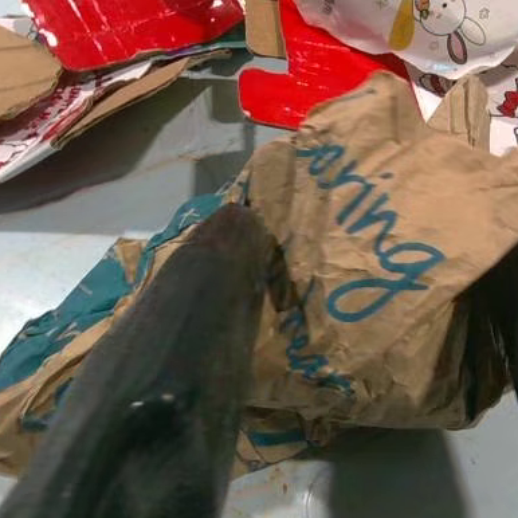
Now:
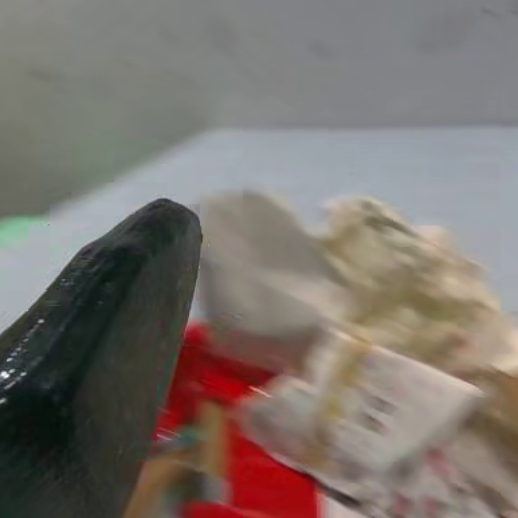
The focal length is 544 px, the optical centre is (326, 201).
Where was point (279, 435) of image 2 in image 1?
[353, 6]
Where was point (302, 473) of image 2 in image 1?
[384, 55]
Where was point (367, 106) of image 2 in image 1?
out of view
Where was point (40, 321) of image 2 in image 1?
on the gripper
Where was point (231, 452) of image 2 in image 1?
[286, 31]
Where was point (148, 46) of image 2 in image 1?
out of view
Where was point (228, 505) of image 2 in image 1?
[289, 74]
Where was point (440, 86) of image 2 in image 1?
out of view
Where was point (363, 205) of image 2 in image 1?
out of view
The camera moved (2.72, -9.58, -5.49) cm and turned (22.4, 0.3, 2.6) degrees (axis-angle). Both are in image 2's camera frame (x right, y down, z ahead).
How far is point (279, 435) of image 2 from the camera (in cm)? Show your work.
Match in image 1: (353, 6)
Lens distortion: small
Without the rotation = (353, 6) rotated by (-22.4, -0.3, -2.6) degrees = (345, 226)
Shift in y = 226 − 435 = -209 px
Pixels from centre = 226 − 201 = 25 px
Depth = (focal length × move down − pixels from centre × move ahead) / shift = (544 × (-9.58) − 25 × (-5.49)) / (-209) = (-5211.52 − (-137.25)) / (-209) = -5074.27 / (-209) = 24.3 cm
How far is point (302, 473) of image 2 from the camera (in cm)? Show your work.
Match in image 1: (384, 55)
Lens distortion: small
Without the rotation = (384, 55) rotated by (-22.4, -0.3, -2.6) degrees = (378, 269)
Shift in y = 269 − 473 = -204 px
Pixels from centre = 269 − 201 = 68 px
Depth = (focal length × move down − pixels from centre × move ahead) / shift = (544 × (-9.58) − 68 × (-5.49)) / (-204) = (-5211.52 − (-373.32)) / (-204) = -4838.2 / (-204) = 23.7 cm
